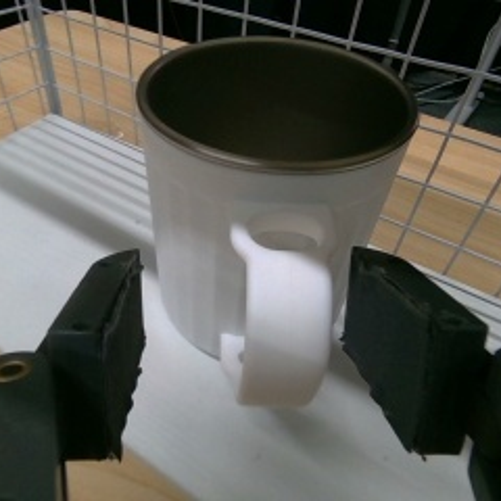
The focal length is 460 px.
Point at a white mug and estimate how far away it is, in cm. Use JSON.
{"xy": [268, 209], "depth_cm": 12.6}
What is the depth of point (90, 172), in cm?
28.0
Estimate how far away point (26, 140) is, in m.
0.303
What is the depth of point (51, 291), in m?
0.214
